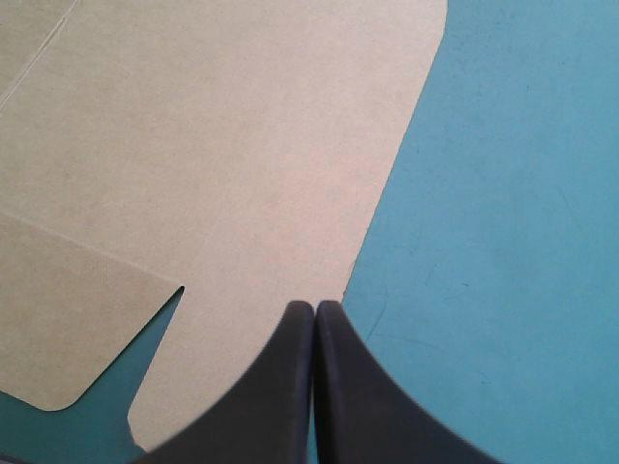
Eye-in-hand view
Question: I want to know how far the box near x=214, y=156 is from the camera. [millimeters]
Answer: 350 millimeters

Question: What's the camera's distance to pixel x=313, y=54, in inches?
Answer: 15.2 inches

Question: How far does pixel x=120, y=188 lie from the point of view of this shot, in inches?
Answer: 13.2 inches

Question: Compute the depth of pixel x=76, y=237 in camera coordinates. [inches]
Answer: 12.7 inches

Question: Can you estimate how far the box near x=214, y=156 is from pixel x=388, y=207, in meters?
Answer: 0.133 meters

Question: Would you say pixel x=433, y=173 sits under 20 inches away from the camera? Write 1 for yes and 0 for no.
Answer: 1

